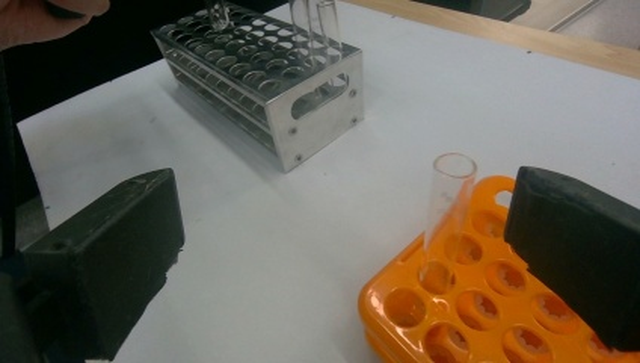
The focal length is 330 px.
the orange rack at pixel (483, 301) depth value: 152 mm
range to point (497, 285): 155 mm
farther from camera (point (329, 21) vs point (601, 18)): Point (601, 18)
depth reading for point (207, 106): 386 mm
